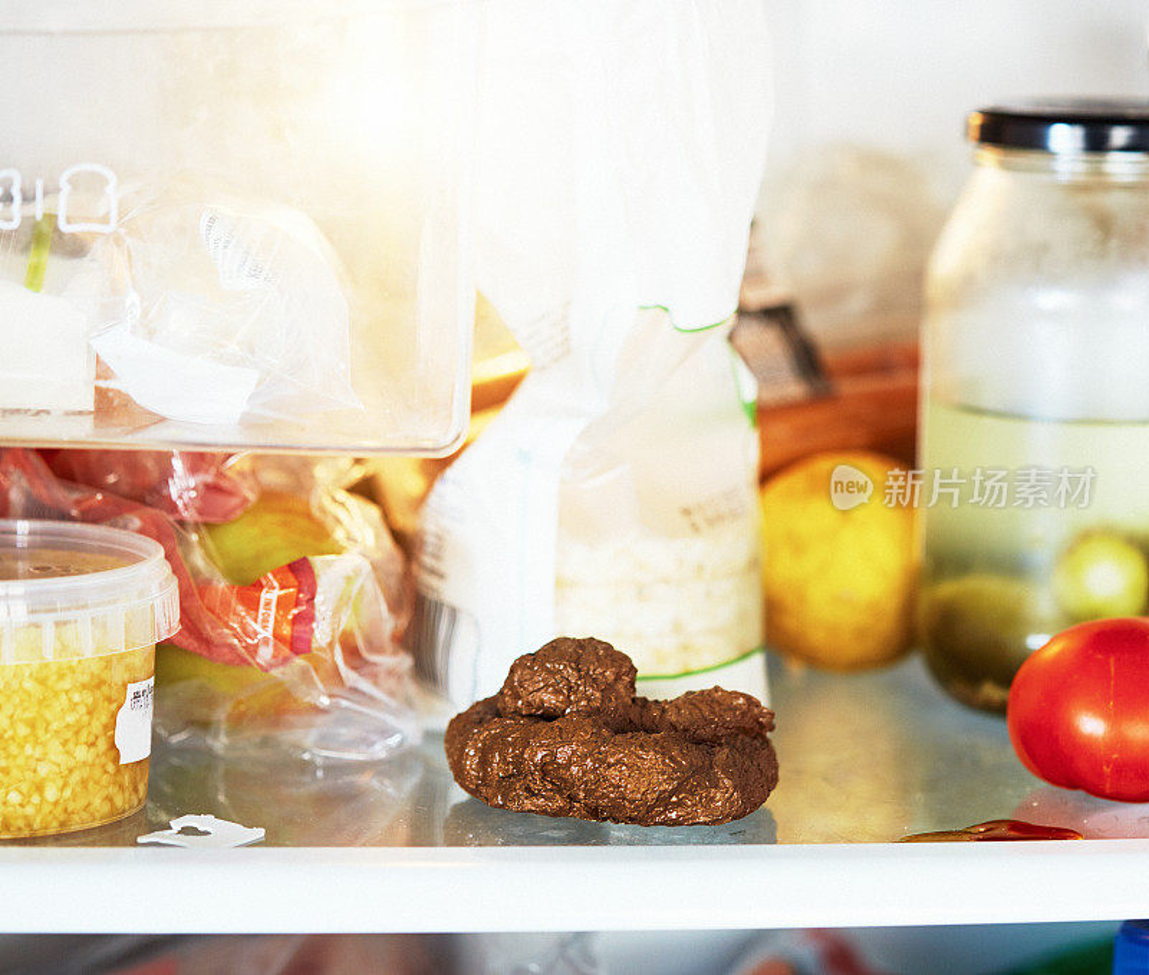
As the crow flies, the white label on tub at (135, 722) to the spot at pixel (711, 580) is 0.20 m.
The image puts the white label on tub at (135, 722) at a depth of 0.67 m.
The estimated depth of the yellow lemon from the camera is 0.84 m.
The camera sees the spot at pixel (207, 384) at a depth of 0.68 m.
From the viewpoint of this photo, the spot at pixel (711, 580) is 0.76 m away.
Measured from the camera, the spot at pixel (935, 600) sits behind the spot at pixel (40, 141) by 0.15 m.
